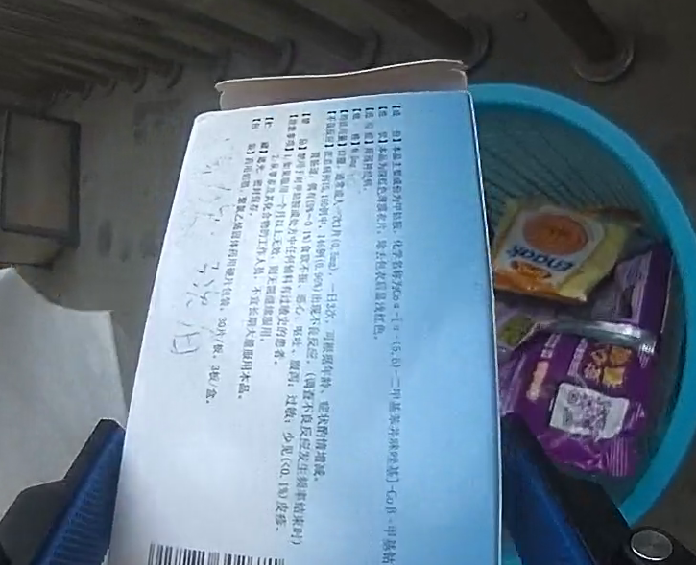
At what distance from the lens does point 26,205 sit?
1.054 metres

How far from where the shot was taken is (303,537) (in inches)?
3.45

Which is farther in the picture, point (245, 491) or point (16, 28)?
point (16, 28)

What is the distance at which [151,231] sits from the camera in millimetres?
888

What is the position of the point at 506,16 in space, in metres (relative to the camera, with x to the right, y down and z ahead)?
(0.145, -0.237, 0.480)

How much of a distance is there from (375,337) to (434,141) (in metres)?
0.044

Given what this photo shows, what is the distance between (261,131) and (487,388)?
7.7 cm

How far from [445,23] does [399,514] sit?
48.9 cm

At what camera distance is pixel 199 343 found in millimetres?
107

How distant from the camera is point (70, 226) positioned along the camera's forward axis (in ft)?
3.654

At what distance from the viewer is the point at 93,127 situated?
1.128m

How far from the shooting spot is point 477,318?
0.323ft

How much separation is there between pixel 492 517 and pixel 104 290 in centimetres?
101.6

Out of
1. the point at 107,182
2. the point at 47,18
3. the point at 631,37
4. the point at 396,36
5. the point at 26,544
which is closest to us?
the point at 26,544

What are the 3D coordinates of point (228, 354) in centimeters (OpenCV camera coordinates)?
(-2.1, 1.3, 10.5)

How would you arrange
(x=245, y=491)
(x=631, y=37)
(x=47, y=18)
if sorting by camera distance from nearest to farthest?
(x=245, y=491) → (x=631, y=37) → (x=47, y=18)

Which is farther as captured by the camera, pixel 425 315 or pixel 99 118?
pixel 99 118

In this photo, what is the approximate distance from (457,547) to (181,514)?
0.151ft

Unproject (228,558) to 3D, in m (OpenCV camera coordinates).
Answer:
(-0.019, 0.045, 0.088)

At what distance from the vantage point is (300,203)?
0.118 metres

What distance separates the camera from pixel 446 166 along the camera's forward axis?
115 mm

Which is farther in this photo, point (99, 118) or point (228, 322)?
point (99, 118)

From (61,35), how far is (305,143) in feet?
3.202
